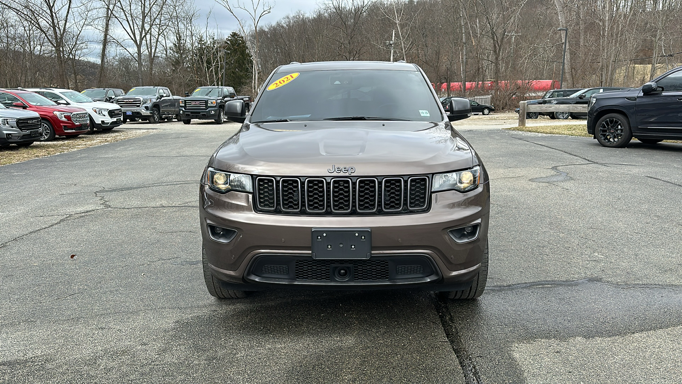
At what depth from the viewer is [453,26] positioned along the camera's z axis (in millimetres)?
57000

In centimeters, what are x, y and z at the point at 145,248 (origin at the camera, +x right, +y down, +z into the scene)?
(-181, 52, 495)

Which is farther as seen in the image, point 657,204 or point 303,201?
point 657,204

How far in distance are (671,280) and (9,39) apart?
44.0 m

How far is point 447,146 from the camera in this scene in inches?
129

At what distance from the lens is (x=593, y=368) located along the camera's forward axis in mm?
2719

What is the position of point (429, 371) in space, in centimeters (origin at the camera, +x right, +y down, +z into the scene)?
(44, 90, 270)

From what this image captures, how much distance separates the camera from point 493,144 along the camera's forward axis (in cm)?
1402

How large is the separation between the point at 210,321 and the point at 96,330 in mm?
681

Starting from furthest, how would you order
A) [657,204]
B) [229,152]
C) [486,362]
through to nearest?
[657,204] → [229,152] → [486,362]

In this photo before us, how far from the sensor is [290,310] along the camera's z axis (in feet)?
11.4

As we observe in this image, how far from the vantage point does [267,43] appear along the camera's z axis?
69.8 meters

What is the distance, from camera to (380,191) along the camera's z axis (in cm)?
290

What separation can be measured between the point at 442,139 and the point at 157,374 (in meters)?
2.15

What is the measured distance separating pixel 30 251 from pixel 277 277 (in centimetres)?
318

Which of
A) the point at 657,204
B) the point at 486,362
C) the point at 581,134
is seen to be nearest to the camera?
the point at 486,362

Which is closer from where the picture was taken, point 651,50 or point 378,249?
point 378,249

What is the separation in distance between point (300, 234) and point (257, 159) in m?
0.54

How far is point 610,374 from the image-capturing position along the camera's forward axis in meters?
2.66

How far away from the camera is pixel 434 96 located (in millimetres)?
4523

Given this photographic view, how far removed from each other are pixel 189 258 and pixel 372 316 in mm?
1945

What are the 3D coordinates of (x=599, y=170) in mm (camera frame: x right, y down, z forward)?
(4368, -364, 9023)
